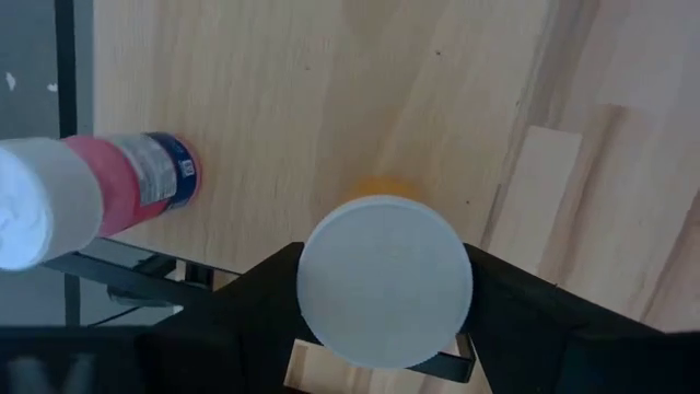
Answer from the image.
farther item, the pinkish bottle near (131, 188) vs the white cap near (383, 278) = the pinkish bottle
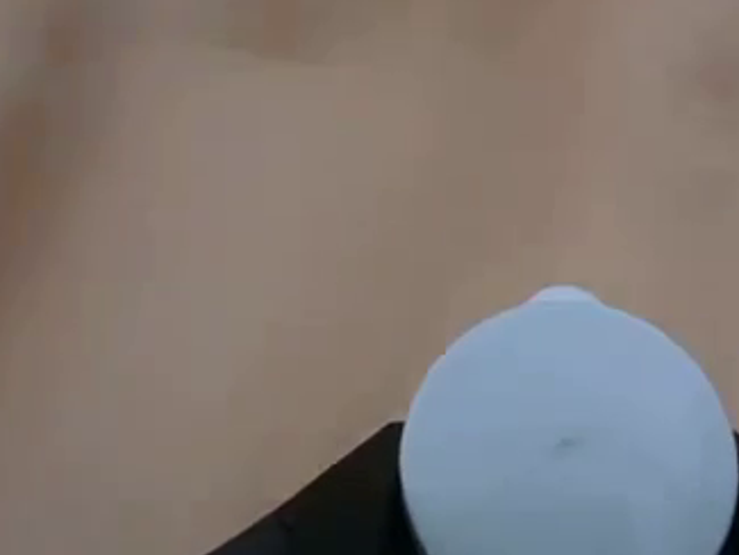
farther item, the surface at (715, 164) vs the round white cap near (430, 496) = the surface at (715, 164)
